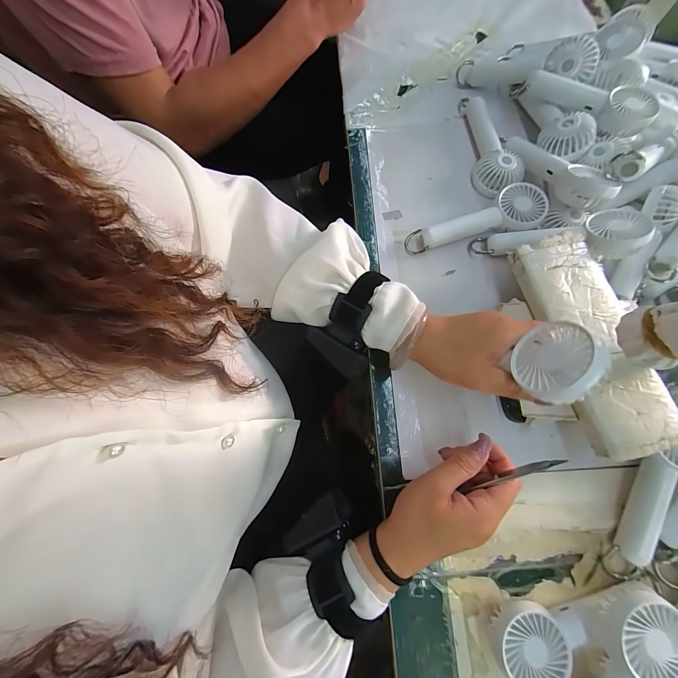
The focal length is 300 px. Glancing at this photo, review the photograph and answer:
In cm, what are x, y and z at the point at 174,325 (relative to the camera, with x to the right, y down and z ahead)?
(-9.8, -0.8, 18.0)

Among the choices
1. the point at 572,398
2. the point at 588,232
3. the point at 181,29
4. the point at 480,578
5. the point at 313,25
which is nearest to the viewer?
the point at 572,398

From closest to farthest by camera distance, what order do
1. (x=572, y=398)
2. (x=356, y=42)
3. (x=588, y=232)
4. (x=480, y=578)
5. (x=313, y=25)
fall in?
(x=572, y=398) → (x=480, y=578) → (x=588, y=232) → (x=313, y=25) → (x=356, y=42)

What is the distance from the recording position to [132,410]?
17.0cm

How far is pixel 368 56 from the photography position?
0.46 metres

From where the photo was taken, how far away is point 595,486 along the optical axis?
0.30 m

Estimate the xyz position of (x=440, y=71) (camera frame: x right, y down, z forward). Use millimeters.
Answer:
(149, -394, 446)

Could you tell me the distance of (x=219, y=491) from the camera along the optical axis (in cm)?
20.9

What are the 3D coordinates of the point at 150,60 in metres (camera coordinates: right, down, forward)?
(-0.242, -0.357, 0.388)

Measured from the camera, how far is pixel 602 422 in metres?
0.27

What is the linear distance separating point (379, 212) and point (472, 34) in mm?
360

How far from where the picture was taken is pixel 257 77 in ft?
1.34

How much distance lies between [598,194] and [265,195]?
1.135 ft

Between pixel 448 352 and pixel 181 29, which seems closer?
pixel 448 352

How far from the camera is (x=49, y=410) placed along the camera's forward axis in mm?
134

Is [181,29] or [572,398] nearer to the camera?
[572,398]

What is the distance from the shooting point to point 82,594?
0.485 ft

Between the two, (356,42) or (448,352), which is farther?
(356,42)

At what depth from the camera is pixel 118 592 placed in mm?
157

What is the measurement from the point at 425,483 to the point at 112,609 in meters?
0.21

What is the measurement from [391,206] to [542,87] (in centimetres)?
23.8

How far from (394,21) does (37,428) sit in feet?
2.20

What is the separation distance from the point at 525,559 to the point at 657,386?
0.20 m
